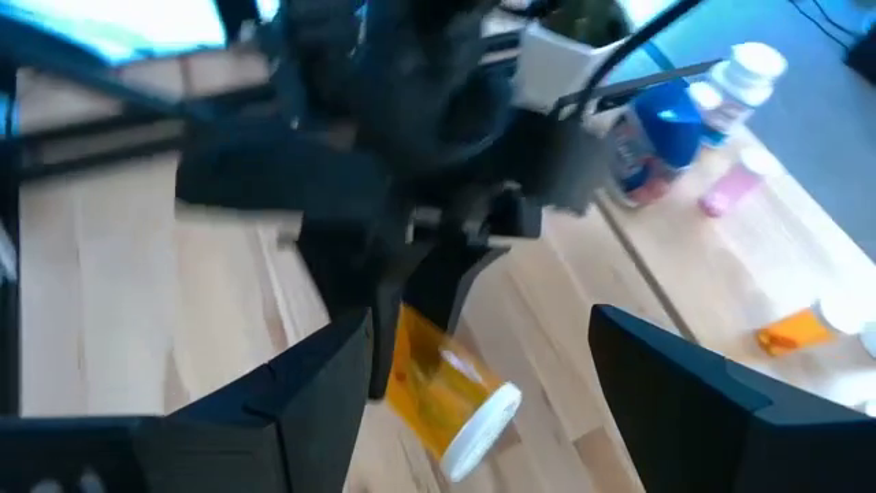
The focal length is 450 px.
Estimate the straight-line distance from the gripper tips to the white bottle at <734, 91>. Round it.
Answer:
It's 38 centimetres.
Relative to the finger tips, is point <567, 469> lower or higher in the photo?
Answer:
In the photo, point <567, 469> appears lower than the finger tips.
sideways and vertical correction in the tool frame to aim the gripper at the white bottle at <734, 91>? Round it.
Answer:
Move the gripper 23 centimetres to the right and 5 centimetres up.
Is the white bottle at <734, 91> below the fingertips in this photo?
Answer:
No.
